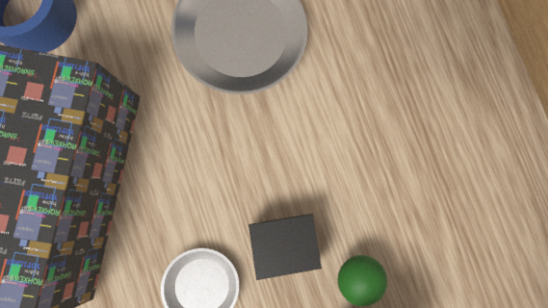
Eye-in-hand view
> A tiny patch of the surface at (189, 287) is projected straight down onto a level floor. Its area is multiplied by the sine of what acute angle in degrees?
roughly 90 degrees
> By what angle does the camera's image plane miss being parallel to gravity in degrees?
roughly 81 degrees
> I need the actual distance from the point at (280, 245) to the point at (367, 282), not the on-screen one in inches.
roughly 4.0 in
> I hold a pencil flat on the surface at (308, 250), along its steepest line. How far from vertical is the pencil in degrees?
roughly 90 degrees
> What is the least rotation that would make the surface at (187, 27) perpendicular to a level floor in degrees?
roughly 67 degrees
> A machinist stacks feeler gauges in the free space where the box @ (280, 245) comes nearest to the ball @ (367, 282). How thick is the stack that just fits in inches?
roughly 0.9 in
